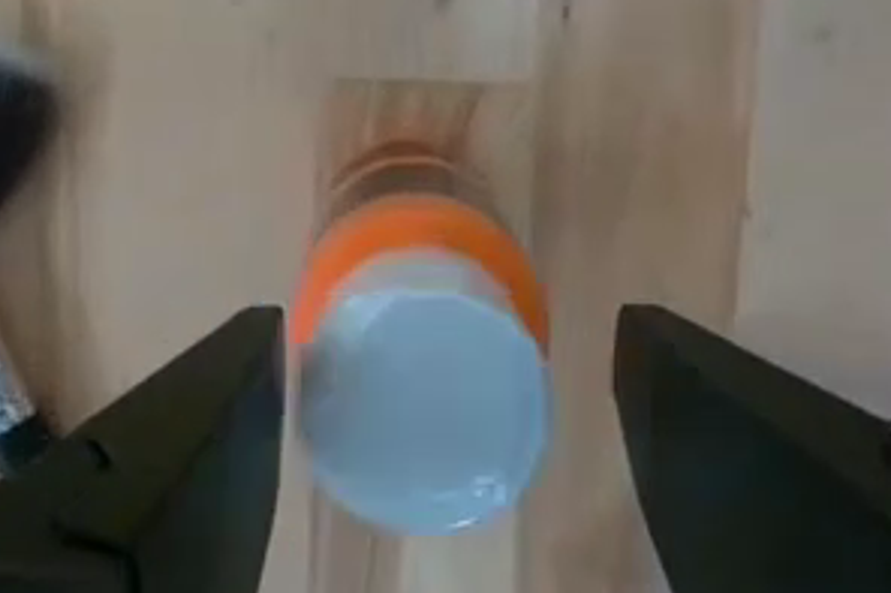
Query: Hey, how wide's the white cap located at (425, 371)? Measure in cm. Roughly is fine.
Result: 2
